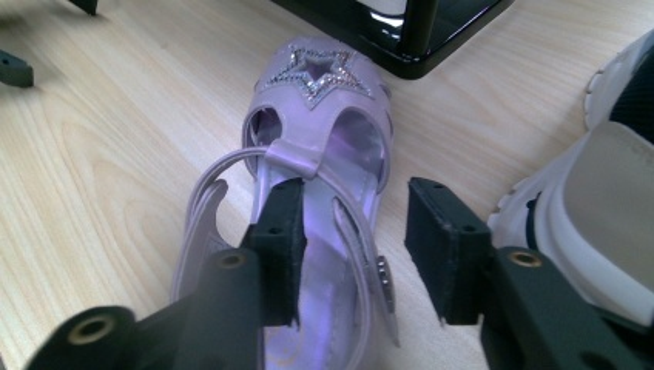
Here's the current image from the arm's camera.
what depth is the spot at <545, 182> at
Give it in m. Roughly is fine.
about 0.13m
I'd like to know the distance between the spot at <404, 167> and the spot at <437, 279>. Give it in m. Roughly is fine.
about 0.10m
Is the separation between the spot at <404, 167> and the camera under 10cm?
no
